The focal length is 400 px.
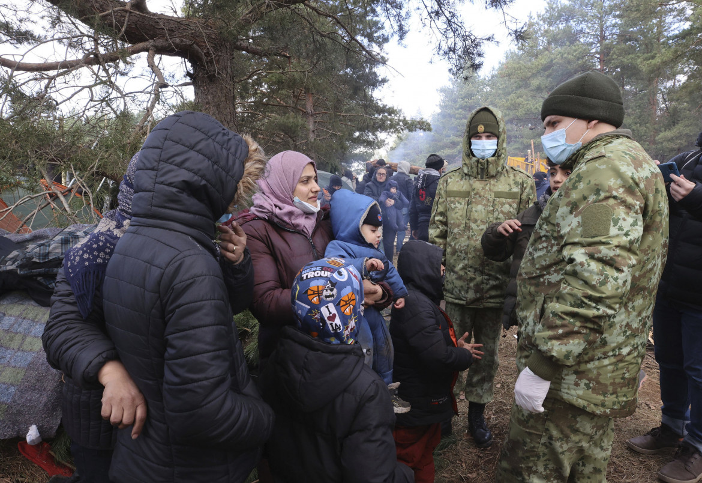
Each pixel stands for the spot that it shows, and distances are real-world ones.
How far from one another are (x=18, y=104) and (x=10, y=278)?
109 centimetres

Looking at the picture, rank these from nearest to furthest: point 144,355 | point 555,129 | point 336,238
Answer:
point 144,355 → point 555,129 → point 336,238

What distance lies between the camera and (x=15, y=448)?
8.14ft

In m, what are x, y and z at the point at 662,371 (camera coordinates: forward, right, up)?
(2.87, 2.22, -0.93)

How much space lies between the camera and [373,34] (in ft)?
28.8

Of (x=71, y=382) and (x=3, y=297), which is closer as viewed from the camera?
(x=71, y=382)

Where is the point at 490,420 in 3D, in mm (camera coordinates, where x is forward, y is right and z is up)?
(3314, 1149, -1470)

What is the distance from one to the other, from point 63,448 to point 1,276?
109 centimetres

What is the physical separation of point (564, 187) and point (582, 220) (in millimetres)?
202

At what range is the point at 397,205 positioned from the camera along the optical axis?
9422 mm

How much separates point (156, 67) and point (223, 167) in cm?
212

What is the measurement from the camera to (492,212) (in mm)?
3025

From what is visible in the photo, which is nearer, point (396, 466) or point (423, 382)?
point (396, 466)

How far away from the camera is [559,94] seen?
6.38ft

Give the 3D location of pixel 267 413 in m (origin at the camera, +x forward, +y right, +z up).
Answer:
(1.49, -0.31, -0.64)

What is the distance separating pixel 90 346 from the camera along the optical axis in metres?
1.42

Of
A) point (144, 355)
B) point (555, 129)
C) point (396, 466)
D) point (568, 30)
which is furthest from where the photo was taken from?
point (568, 30)

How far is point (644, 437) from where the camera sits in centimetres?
292

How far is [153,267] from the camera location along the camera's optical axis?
4.14ft

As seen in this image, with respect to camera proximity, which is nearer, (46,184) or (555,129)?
(555,129)

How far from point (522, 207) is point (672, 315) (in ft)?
3.97

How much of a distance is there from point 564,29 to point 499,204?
32.1m

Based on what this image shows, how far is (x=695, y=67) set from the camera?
15.1m
